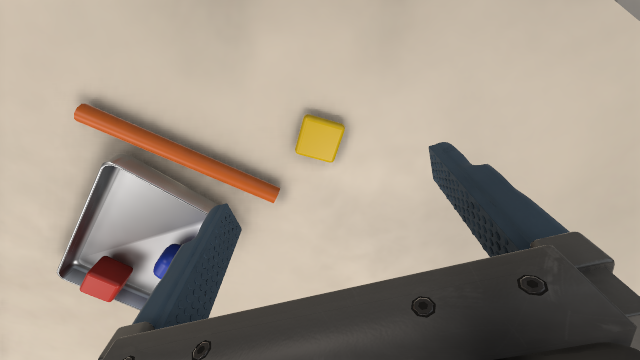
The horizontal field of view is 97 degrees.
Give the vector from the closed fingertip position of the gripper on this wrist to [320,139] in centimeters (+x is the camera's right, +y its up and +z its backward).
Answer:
(-0.4, 4.0, -8.1)

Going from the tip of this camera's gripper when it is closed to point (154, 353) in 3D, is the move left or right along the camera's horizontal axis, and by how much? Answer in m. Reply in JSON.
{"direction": "left", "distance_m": 0.044}

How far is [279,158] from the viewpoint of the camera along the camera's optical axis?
255 millimetres

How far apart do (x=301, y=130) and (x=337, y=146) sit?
1.30 inches

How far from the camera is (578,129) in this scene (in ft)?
0.794

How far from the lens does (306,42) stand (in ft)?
0.689

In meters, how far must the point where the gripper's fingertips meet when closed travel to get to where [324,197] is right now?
0.121

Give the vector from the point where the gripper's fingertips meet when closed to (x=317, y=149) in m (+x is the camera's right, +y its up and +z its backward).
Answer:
(-0.006, 0.032, -0.086)

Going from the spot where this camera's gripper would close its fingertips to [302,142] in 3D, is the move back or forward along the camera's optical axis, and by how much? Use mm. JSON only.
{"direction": "forward", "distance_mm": 83}

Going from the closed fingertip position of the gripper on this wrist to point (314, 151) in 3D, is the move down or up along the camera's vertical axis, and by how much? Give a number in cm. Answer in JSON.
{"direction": "up", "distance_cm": 3.0}

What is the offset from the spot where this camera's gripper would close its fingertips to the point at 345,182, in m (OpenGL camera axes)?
(0.020, 0.004, -0.113)

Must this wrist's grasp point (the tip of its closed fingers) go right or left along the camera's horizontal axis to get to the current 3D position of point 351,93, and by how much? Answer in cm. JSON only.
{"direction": "right", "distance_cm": 2.1}

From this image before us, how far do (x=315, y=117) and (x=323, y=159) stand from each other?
0.121 ft

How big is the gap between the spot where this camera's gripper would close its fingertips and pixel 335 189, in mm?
117

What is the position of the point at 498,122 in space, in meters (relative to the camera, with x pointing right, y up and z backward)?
(0.151, 0.049, -0.239)

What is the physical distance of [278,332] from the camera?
63 millimetres

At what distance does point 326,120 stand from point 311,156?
1.32 inches

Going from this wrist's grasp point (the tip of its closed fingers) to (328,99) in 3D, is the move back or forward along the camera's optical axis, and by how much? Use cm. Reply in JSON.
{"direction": "forward", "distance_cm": 7.6}

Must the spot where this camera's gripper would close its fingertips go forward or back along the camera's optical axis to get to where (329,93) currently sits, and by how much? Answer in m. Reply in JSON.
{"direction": "forward", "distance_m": 0.073}

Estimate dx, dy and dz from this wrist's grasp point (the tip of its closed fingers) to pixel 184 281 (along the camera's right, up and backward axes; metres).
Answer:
(-0.057, -0.033, 0.045)
